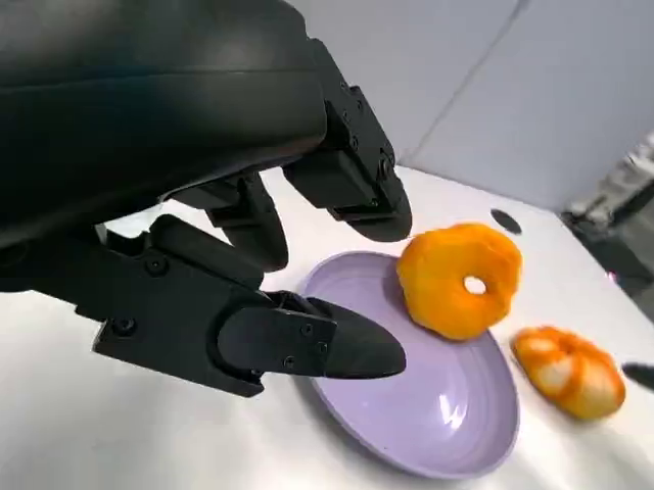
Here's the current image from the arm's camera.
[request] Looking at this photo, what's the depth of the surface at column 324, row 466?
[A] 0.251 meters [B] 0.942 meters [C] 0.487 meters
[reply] A
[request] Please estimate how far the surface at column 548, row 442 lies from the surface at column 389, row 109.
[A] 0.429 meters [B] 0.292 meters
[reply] A
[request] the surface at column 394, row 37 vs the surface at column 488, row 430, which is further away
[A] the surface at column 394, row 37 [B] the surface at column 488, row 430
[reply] A
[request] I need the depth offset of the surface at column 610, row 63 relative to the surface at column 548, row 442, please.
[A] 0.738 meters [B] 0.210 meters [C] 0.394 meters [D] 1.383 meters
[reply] B
